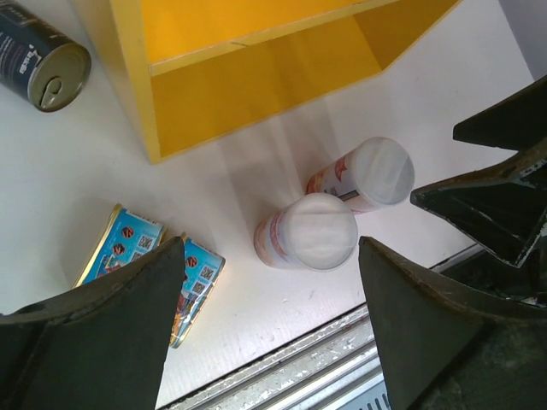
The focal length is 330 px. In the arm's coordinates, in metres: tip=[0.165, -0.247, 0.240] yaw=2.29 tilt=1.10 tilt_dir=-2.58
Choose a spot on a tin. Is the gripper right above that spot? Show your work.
Tin: at (130, 237)
Going straight down, the gripper lands at: (217, 260)
Offset right in the image ≈ -0.079 m
Offset up in the image ≈ 0.020 m
Image right, in the arm's axes = (cos(yaw), sin(yaw)) = (cos(2.29), sin(2.29)) = (-0.659, 0.752)
Image up, in the arm's axes = (-sin(yaw), cos(yaw)) = (-0.752, -0.659)
Move = offset right × image right + offset up × image up = -0.079 × (-0.659, 0.752) + 0.020 × (-0.752, -0.659) = (0.037, -0.073) m
New position = tip + move = (0.165, -0.247) + (0.037, -0.073) = (0.202, -0.320) m
Distance to move = √(0.037² + (-0.073)²) = 0.082 m
Lined up (within 0.02 m)? 0.082 ≥ 0.02, so no
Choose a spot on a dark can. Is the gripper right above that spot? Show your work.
Dark can: at (44, 66)
Going straight down, the gripper lands at: (217, 260)
Offset right in the image ≈ -0.158 m
Offset up in the image ≈ 0.165 m
Image right, in the arm's axes = (cos(yaw), sin(yaw)) = (cos(2.29), sin(2.29)) = (-0.659, 0.752)
Image up, in the arm's axes = (-sin(yaw), cos(yaw)) = (-0.752, -0.659)
Move = offset right × image right + offset up × image up = -0.158 × (-0.659, 0.752) + 0.165 × (-0.752, -0.659) = (-0.020, -0.228) m
New position = tip + move = (0.165, -0.247) + (-0.020, -0.228) = (0.145, -0.475) m
Distance to move = √((-0.020)² + (-0.228)²) = 0.229 m
Lined up (within 0.02 m)? 0.229 ≥ 0.02, so no
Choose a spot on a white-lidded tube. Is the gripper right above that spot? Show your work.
White-lidded tube: at (310, 235)
Going straight down, the gripper lands at: (217, 260)
Offset right in the image ≈ 0.065 m
Offset up in the image ≈ 0.019 m
Image right, in the arm's axes = (cos(yaw), sin(yaw)) = (cos(2.29), sin(2.29)) = (-0.659, 0.752)
Image up, in the arm's axes = (-sin(yaw), cos(yaw)) = (-0.752, -0.659)
Move = offset right × image right + offset up × image up = 0.065 × (-0.659, 0.752) + 0.019 × (-0.752, -0.659) = (-0.057, 0.036) m
New position = tip + move = (0.165, -0.247) + (-0.057, 0.036) = (0.108, -0.211) m
Distance to move = √((-0.057)² + 0.036²) = 0.067 m
Lined up (within 0.02 m)? 0.067 ≥ 0.02, so no
